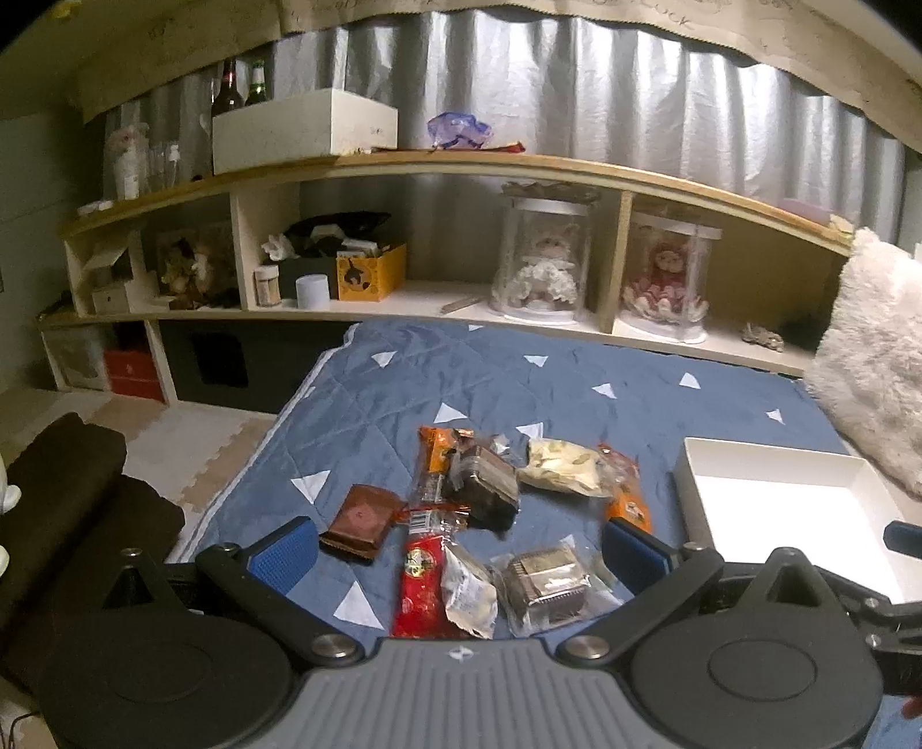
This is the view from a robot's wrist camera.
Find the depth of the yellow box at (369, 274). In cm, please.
Roughly 78.2 cm.
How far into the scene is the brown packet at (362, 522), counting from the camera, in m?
Roughly 0.359 m.
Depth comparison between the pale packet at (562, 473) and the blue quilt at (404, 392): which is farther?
The blue quilt.
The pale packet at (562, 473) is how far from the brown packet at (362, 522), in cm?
Roughly 19.6 cm.
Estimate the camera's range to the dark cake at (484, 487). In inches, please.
Roughly 14.5 in.
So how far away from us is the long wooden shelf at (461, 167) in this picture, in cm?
Roughly 59.2 cm.
